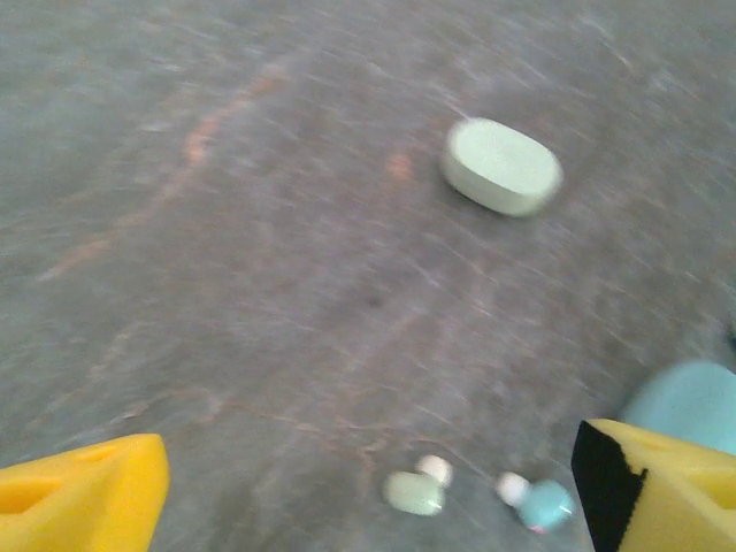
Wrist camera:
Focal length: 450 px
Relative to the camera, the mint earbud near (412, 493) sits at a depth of 17.0 cm.
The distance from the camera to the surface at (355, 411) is 19.5 cm.
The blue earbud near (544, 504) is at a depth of 17.3 cm.
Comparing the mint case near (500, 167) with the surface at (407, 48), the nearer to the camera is the mint case near (500, 167).
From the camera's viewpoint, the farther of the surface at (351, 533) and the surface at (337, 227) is the surface at (337, 227).
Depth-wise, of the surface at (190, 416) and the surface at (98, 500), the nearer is the surface at (98, 500).
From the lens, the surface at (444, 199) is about 24.8 cm away.
